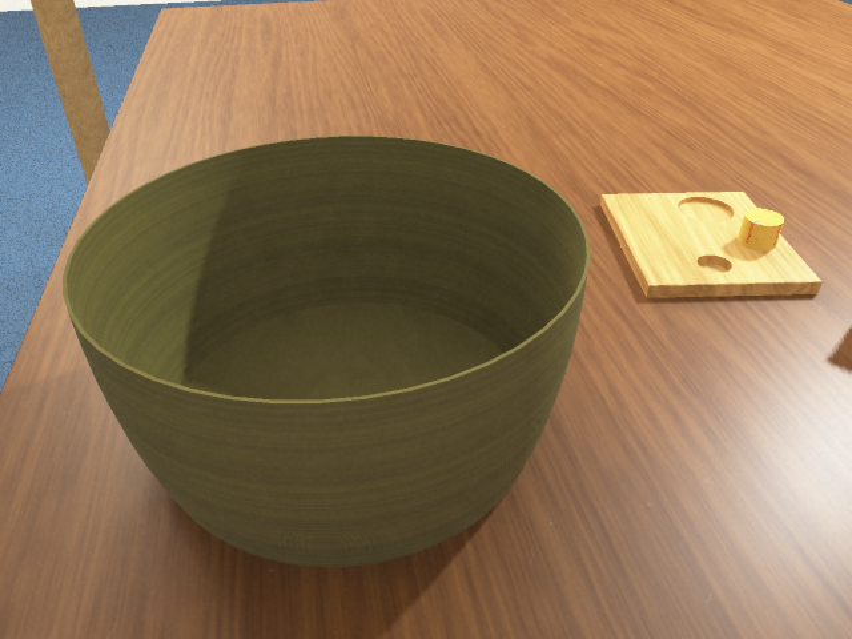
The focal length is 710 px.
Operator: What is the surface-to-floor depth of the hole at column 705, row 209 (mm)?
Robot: 4
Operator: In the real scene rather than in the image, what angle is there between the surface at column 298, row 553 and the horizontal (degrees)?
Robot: 75
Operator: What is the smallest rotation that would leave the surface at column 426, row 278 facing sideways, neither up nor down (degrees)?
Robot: 13
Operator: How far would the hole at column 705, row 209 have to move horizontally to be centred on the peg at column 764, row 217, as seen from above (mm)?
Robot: 50
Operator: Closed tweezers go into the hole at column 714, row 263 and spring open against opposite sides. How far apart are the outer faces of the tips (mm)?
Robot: 21
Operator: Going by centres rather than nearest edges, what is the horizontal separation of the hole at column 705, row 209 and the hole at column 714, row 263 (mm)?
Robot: 75
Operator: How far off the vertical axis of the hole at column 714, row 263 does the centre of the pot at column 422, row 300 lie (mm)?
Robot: 247
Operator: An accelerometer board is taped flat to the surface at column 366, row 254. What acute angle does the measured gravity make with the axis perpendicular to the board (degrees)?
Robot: 79
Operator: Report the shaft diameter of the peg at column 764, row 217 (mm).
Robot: 24
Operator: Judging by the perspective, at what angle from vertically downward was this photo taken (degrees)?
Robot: 54
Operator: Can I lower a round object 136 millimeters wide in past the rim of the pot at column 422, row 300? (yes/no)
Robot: yes
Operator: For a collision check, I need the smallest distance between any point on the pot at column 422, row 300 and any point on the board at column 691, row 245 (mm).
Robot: 100
